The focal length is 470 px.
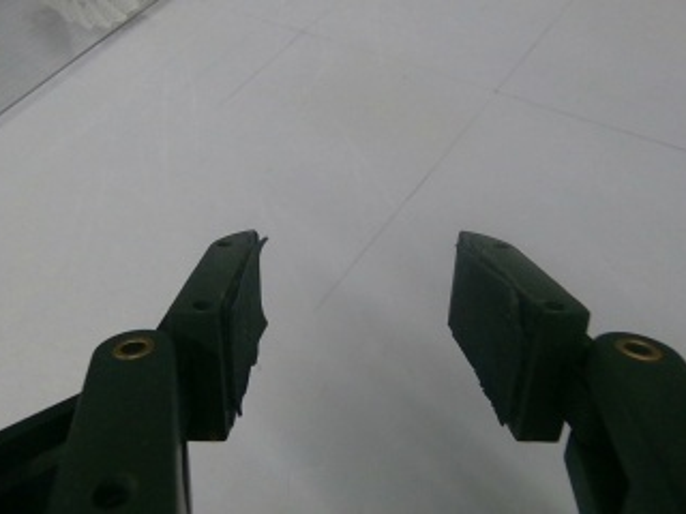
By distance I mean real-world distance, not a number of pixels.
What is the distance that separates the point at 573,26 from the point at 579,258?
0.457 feet

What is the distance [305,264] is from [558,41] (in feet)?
0.56

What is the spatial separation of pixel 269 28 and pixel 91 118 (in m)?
0.12

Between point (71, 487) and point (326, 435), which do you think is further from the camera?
point (326, 435)

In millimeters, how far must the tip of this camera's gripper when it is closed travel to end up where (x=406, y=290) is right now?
61

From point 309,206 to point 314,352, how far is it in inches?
2.58

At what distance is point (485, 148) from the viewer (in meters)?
0.20

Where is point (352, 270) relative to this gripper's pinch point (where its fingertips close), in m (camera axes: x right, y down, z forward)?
(0.000, -0.003, 0.065)

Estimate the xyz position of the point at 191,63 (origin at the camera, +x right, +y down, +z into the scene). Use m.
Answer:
(-0.089, -0.114, 0.269)

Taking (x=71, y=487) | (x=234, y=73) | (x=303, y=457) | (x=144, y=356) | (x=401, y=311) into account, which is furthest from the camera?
(x=234, y=73)

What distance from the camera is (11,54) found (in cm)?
30.3

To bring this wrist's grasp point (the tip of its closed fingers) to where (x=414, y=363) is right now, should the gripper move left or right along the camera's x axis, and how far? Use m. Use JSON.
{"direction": "right", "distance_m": 0.020}

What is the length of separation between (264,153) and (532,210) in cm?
12.0

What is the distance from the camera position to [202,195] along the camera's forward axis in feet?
0.69

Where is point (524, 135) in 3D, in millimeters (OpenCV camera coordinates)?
(78, -52, 204)

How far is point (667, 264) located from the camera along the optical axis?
0.539 ft

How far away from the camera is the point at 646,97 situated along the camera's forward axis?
207 mm

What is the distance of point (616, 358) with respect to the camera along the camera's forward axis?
2.75 inches

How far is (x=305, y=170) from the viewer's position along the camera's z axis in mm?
209

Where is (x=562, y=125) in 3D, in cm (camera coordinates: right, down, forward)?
(9.4, -5.7, 20.4)

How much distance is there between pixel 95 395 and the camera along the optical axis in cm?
6.1

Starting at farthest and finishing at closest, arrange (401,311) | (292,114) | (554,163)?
(292,114), (554,163), (401,311)

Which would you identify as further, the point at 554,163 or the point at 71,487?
the point at 554,163

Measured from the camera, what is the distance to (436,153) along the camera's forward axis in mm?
205

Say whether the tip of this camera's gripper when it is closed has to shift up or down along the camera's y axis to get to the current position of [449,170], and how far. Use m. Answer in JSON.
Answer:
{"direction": "up", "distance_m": 0.045}

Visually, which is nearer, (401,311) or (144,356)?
(144,356)

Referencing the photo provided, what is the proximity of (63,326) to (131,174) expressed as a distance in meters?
0.08
